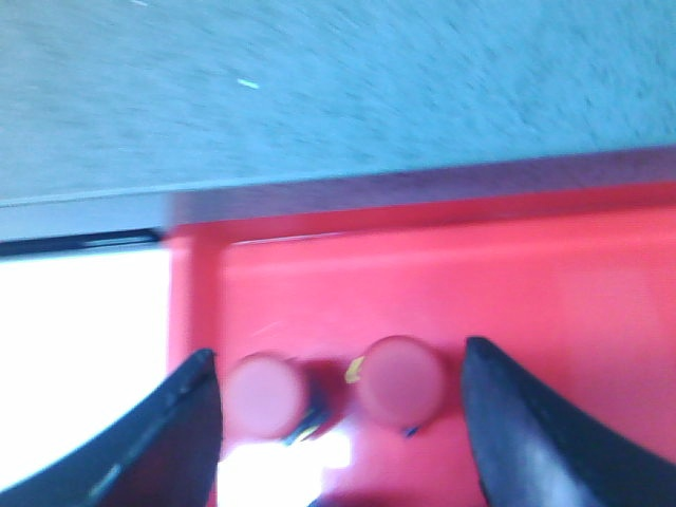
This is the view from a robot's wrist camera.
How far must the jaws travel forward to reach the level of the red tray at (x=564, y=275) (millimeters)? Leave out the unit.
167
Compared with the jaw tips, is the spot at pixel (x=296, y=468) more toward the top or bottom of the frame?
bottom
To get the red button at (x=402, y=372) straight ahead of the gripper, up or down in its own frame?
down
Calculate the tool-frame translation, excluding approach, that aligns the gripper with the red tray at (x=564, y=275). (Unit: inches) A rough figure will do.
5 to the right and 2 down
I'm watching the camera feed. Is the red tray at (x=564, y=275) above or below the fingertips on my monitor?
above
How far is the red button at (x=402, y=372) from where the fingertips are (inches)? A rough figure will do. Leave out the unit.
4
